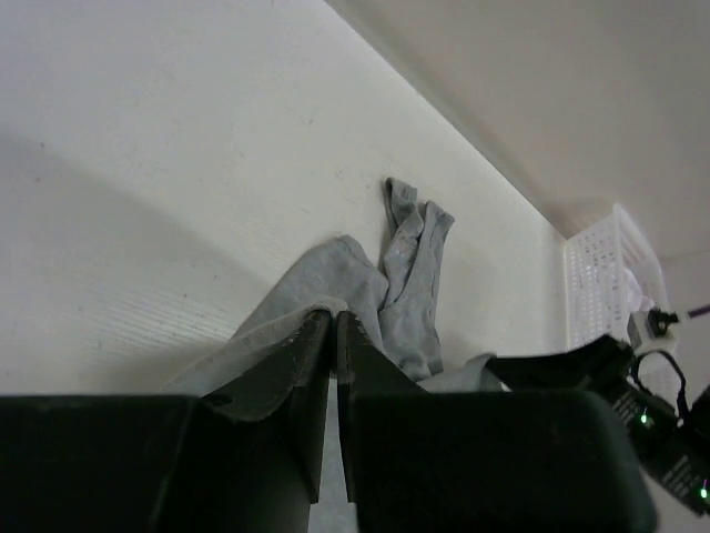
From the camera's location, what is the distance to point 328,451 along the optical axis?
1.198ft

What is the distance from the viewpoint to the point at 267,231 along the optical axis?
0.377 meters

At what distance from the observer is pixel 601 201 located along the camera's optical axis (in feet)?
2.481

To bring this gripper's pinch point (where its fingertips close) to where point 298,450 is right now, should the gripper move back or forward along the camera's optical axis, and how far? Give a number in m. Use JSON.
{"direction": "back", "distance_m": 0.072}

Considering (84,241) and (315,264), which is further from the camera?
(315,264)

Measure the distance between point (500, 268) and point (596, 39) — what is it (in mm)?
305

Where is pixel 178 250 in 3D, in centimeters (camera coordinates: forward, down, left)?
(32.1, -1.7, 12.6)

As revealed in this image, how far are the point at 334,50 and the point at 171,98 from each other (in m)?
0.224

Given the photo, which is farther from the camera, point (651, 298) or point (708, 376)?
point (651, 298)

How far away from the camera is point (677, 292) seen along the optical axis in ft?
2.723

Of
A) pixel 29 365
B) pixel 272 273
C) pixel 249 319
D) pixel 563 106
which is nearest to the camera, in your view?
pixel 29 365

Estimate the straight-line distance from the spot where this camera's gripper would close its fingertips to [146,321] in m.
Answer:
0.198

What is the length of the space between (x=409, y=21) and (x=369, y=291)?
35.7 centimetres

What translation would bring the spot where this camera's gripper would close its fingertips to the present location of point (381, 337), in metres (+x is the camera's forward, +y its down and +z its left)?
(0.267, 0.045, -0.038)

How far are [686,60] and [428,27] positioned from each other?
12.11 inches

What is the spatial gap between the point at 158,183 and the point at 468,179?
0.447m

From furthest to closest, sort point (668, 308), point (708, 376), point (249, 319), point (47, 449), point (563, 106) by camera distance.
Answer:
1. point (668, 308)
2. point (708, 376)
3. point (563, 106)
4. point (249, 319)
5. point (47, 449)

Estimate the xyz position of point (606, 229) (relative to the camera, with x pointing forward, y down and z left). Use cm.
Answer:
(74.0, -7.5, -44.8)

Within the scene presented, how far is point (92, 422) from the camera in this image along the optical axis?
3.3cm

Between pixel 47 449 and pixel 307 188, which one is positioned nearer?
pixel 47 449

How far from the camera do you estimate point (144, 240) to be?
30.7 centimetres

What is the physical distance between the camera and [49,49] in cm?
29.4

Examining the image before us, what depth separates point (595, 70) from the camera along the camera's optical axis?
0.543m

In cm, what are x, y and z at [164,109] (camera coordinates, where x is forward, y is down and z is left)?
(33.9, -12.9, 14.4)

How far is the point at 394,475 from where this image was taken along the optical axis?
3.0cm

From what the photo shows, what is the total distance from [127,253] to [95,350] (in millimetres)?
68

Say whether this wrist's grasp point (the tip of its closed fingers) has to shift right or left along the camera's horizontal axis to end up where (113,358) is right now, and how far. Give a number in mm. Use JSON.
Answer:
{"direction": "left", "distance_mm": 146}
